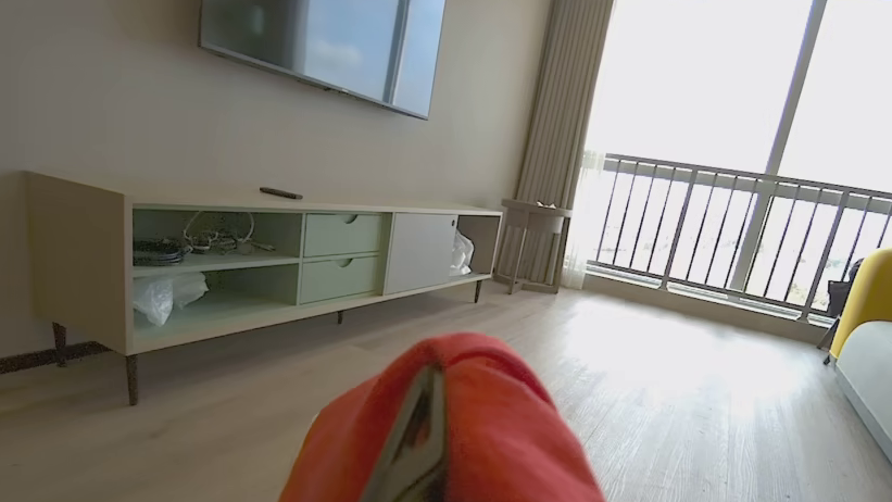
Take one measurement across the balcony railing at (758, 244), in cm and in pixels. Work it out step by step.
Real span: about 75.8 cm
Edge pixels: (750, 301), (768, 174)
Span in the image = sqrt((768 - 750)^2 + (301 - 174)^2) = 128 px
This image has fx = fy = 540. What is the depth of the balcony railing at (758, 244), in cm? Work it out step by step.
Distance = focal length * real span / span in the image = 540 * 75.8 / 128 = 319.8 cm
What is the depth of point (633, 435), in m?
1.556
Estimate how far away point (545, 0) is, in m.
3.282
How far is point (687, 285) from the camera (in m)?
3.390
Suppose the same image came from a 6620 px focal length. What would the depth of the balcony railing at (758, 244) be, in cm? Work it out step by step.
Distance = focal length * real span / span in the image = 6620 * 75.8 / 128 = 3920.3 cm
